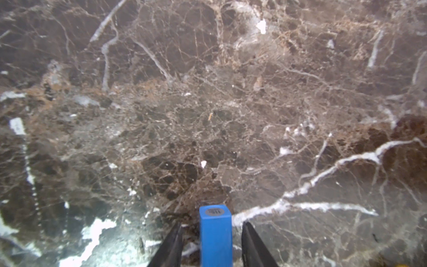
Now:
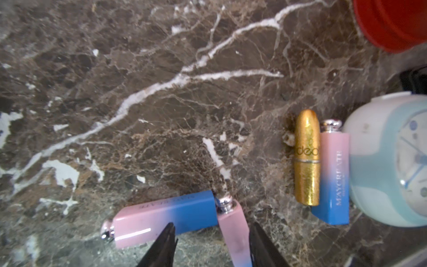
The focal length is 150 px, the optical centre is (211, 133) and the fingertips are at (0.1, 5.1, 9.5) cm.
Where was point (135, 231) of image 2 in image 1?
out of view
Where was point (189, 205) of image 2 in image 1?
out of view
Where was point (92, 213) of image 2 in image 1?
out of view
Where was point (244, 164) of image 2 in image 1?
out of view
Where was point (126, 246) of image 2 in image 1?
out of view
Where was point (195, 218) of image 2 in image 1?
out of view
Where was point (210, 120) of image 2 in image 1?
[303, 256]
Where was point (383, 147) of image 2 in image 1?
out of view
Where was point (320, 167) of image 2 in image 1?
out of view
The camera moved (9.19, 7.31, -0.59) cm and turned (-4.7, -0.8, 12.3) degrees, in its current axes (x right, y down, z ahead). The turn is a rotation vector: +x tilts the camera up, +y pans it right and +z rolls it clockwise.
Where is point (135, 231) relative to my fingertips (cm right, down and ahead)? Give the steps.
Match in image 1: out of view, so can't triangulate
Estimated depth: about 10.1 cm
Right of the camera: about -5.1 cm
Down from the camera: about 6.1 cm
From the fingertips = (right, down, depth) - fingertips = (-5.1, 6.1, 10.1) - (0.1, 5.1, 9.5) = (-5.2, 1.0, 0.6) cm
Between the fingers? no
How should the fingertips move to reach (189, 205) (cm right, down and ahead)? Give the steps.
Match in image 1: out of view, so can't triangulate
Estimated depth: about 10.6 cm
Right of the camera: about -1.6 cm
Down from the camera: about 4.7 cm
From the fingertips = (right, down, depth) - fingertips = (-1.6, 4.7, 10.6) - (0.1, 5.1, 9.5) = (-1.7, -0.4, 1.1) cm
Between the fingers? maybe
